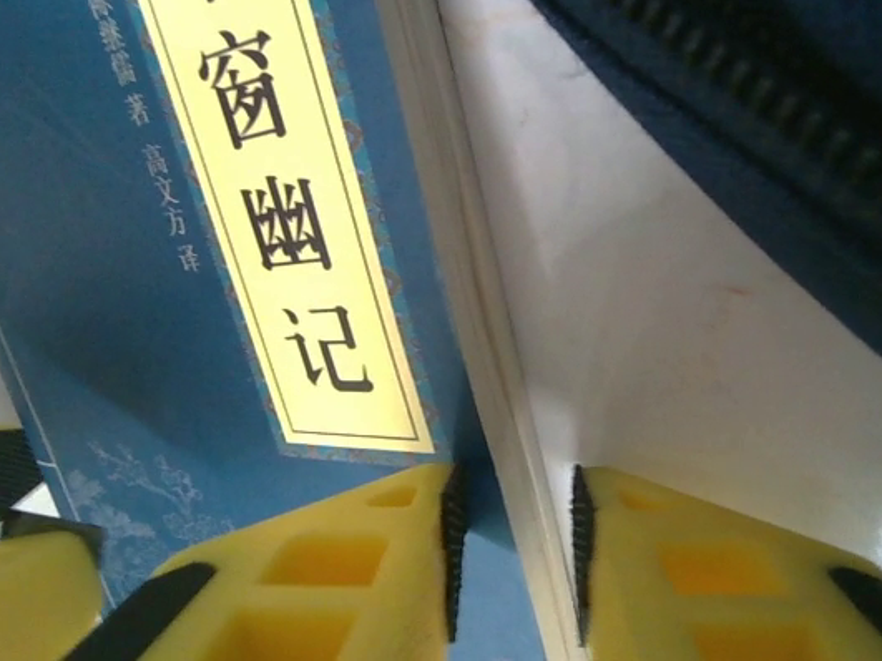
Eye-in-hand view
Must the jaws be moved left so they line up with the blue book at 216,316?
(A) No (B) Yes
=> B
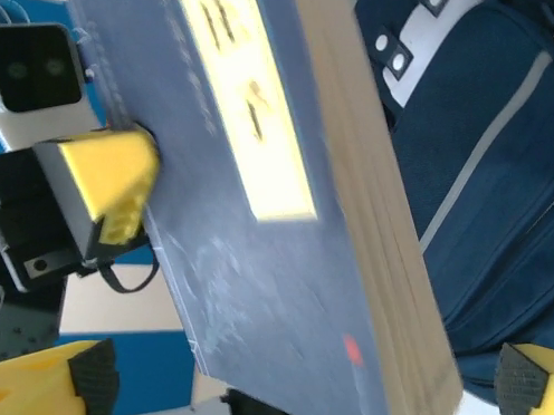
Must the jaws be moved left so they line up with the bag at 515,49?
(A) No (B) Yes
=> A
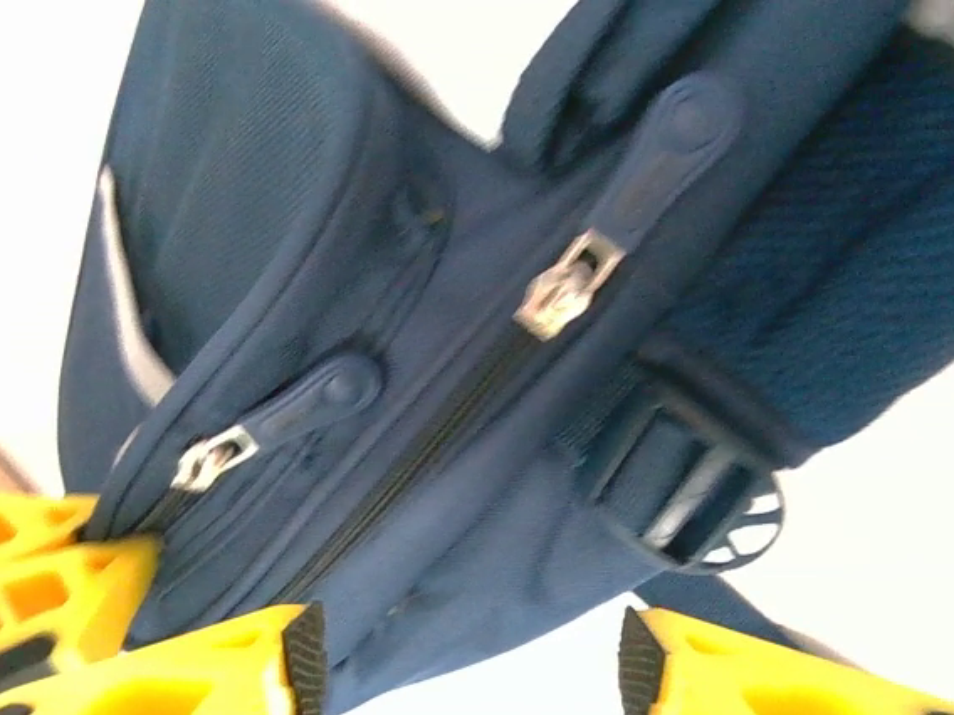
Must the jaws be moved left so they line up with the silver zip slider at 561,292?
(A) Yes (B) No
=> B
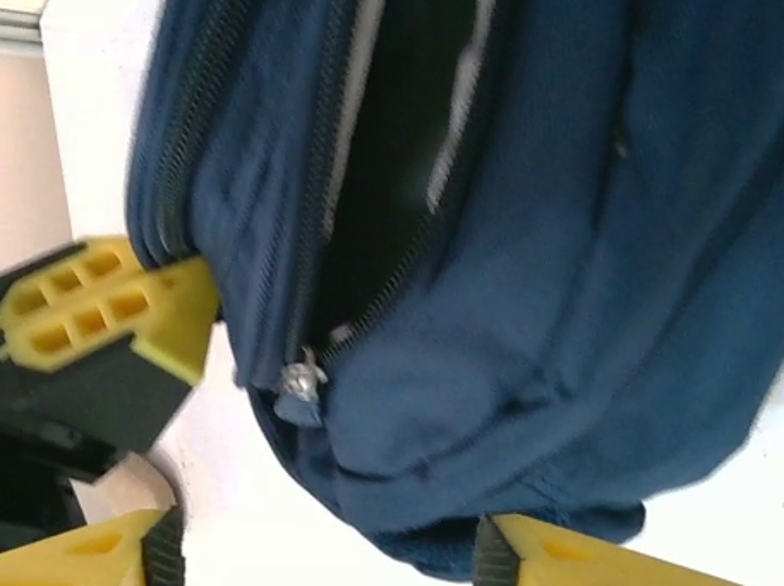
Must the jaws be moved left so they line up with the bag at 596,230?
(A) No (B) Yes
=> A
